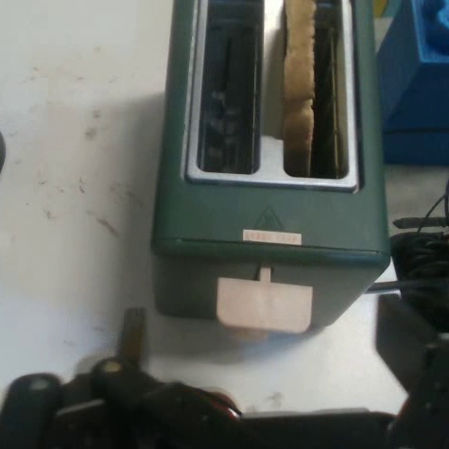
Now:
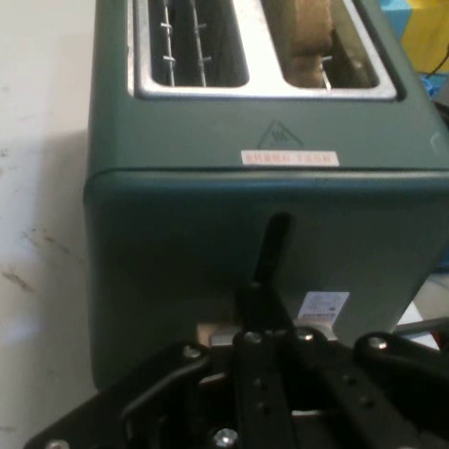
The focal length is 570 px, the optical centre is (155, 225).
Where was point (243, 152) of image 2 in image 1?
[244, 231]
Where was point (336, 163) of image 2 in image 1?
[300, 242]
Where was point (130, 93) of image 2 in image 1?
[181, 176]
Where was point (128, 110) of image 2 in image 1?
[178, 190]
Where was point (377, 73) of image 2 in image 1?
[349, 163]
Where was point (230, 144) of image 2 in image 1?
[237, 223]
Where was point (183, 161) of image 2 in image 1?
[207, 235]
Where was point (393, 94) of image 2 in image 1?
[355, 184]
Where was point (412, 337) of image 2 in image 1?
[384, 293]
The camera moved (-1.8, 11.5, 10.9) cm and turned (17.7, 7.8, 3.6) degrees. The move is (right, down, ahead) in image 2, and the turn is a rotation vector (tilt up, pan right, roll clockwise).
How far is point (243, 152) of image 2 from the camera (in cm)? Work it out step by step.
In image 1: (244, 231)
Lens distortion: small
With the camera's turn undone = (244, 231) rotated by (-17.7, -7.8, -3.6) degrees = (174, 409)
Shift in y = 409 - 152 = 257 px
Pixels from centre = 409 - 225 = 184 px
Depth = (focal length * move down - pixels from centre * move ahead) / shift = (570 * 11.5 - 184 * 10.9) / 257 = (6555 - 2005.6) / 257 = 4549.4 / 257 = 17.7 cm
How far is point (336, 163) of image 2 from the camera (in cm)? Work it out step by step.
In image 1: (300, 242)
Lens distortion: small
With the camera's turn undone = (300, 242) rotated by (-17.7, -7.8, -3.6) degrees = (231, 416)
Shift in y = 416 - 163 = 253 px
Pixels from centre = 416 - 225 = 191 px
Depth = (focal length * move down - pixels from centre * move ahead) / shift = (570 * 11.5 - 191 * 10.9) / 253 = (6555 - 2081.9) / 253 = 4473.1 / 253 = 17.7 cm
